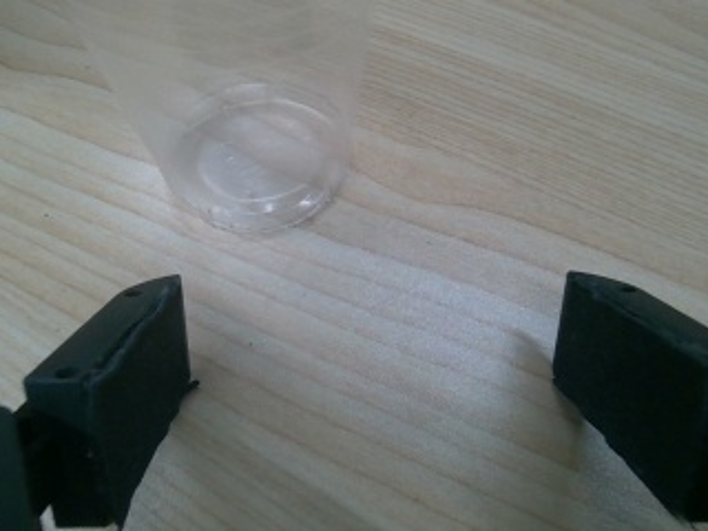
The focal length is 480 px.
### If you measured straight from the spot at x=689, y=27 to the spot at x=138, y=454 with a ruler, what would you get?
About 202 mm apart.

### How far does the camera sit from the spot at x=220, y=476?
91 mm or so.

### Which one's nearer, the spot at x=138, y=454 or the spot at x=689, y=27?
the spot at x=138, y=454

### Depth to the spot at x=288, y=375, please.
101 mm from the camera.

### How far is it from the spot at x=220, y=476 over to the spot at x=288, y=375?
I'd say 24 mm.

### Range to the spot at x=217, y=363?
I'd estimate 102 mm.

